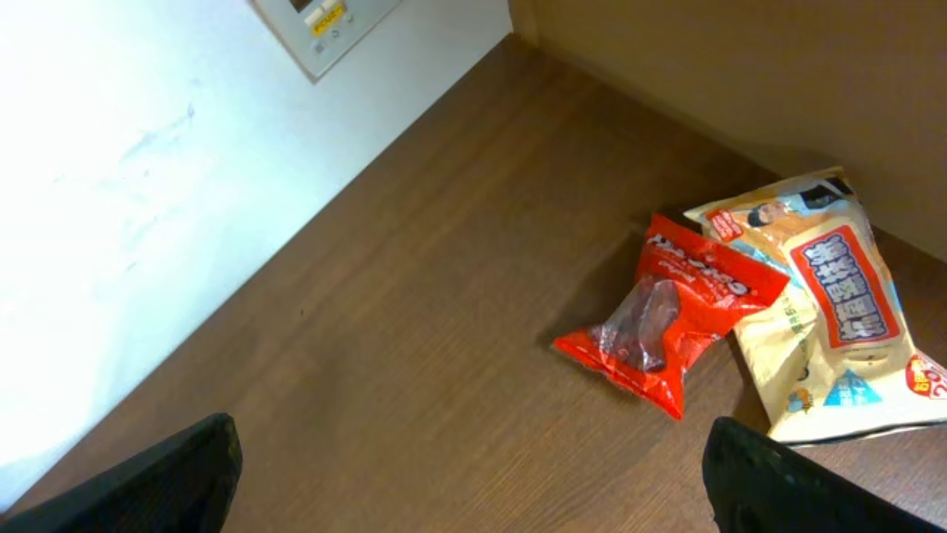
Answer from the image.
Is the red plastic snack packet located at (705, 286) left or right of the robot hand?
I'm going with right.
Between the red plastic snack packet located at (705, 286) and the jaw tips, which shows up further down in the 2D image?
The jaw tips are further down in the 2D image.
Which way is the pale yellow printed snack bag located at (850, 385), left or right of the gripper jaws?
From what I can see, right.
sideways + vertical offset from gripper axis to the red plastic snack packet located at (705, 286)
The sideways and vertical offset from the gripper's axis to the red plastic snack packet located at (705, 286) is 6.9 inches to the right and 3.6 inches down.
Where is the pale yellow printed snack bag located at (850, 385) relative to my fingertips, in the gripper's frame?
Shift 9.9 inches to the right, 5.2 inches down and 7.2 inches forward.
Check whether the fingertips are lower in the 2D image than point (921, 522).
No.
